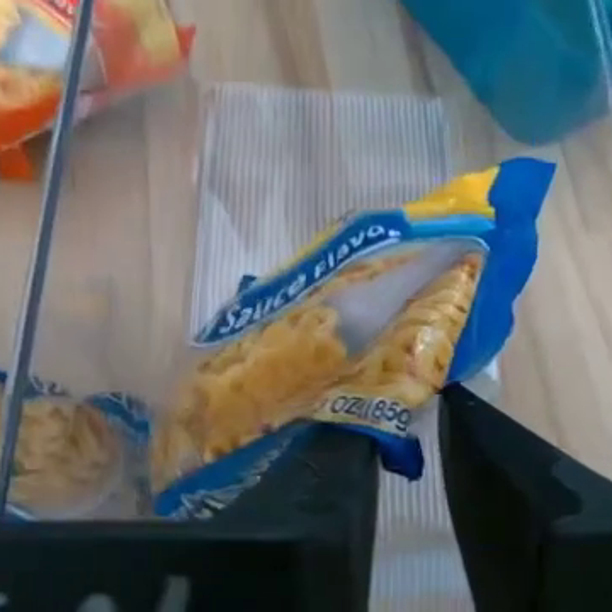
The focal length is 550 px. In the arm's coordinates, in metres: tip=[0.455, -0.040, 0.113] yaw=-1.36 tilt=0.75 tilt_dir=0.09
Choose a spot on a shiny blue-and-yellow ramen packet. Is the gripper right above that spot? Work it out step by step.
Shiny blue-and-yellow ramen packet: pixel (330, 347)
Going straight down, the gripper lands at: (414, 402)
Offset right in the image ≈ -0.017 m
Offset up in the image ≈ 0.008 m
Image right, in the arm's axes = (cos(yaw), sin(yaw)) = (cos(-1.36), sin(-1.36)) = (0.209, -0.978)
Image up, in the arm's axes = (-sin(yaw), cos(yaw)) = (0.978, 0.209)
Move = offset right * image right + offset up * image up = -0.017 * (0.209, -0.978) + 0.008 * (0.978, 0.209) = (0.004, 0.018) m
New position = tip + move = (0.455, -0.040) + (0.004, 0.018) = (0.459, -0.022) m
Distance to move = sqrt(0.004^2 + 0.018^2) = 0.018 m
Lined up (within 0.02 m)? 0.018 < 0.02, so yes
